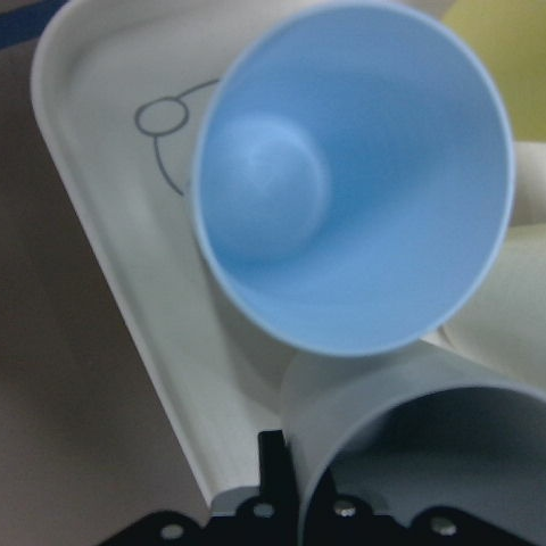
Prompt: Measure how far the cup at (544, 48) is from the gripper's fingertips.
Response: Approx. 13.6 cm

